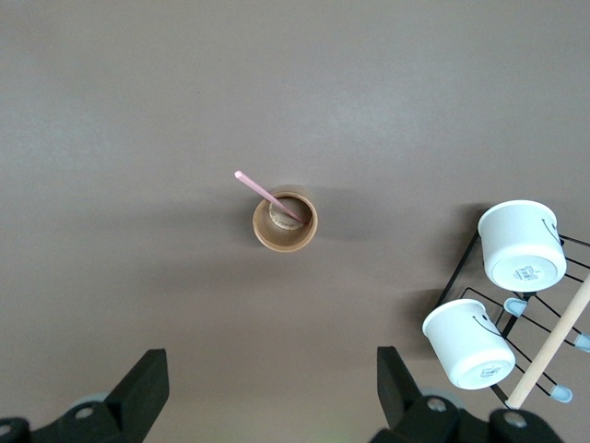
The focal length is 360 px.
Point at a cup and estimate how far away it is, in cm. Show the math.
Position in the image: (523, 253)
Edge pixels: (512, 201), (530, 292)
Size in pixels = sqrt((530 - 512)**2 + (292 - 201)**2) = 93 px
Physical size ~ 11.7 cm
Distance from the camera = focal length * physical size / size in pixels = 360 * 11.7 / 93 = 45.3 cm
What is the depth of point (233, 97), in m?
0.54
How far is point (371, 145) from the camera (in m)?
0.55
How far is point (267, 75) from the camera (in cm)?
53.6
